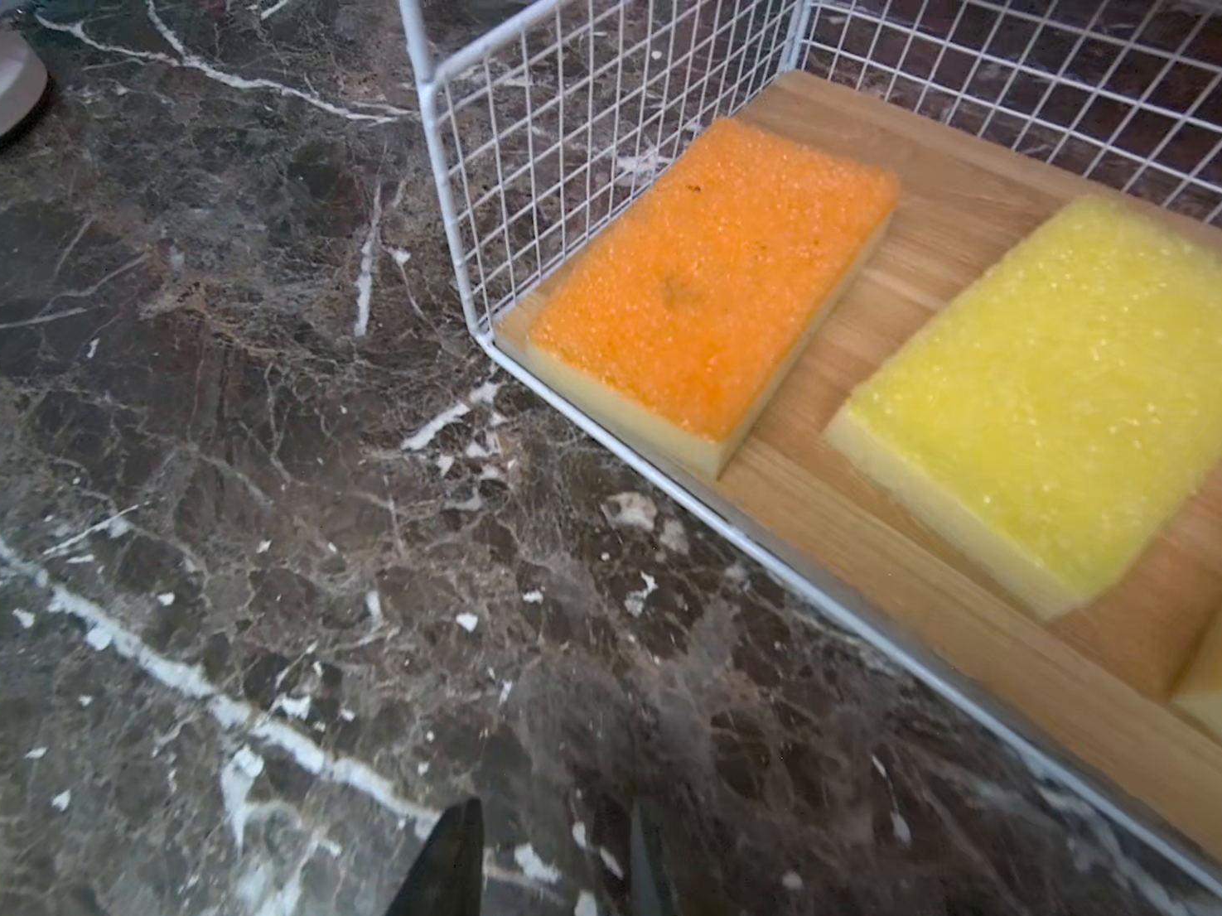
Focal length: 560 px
[request] If you flipped this picture across its vertical axis, on which side of the low orange sponge @ column 666, row 336 would the marble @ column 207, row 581 be: left or right?
(A) left
(B) right
[reply] B
[request] Viewed upside down, would the marble look higher in the photo than the low orange sponge @ column 666, row 336?
(A) yes
(B) no
[reply] A
[request] Which appears later when sweeping across the photo from left to right, the marble or the low orange sponge @ column 666, row 336?
(A) the marble
(B) the low orange sponge
[reply] B
[request] Using the usual image convention with the origin at the top-left corner, which has a greater row index: the low yellow sponge @ column 1058, row 408 or the marble?
(A) the marble
(B) the low yellow sponge
[reply] A
[request] If the robot turns its camera a little to the right, does the low yellow sponge @ column 1058, row 408 move toward the middle of the view?
(A) yes
(B) no
[reply] A
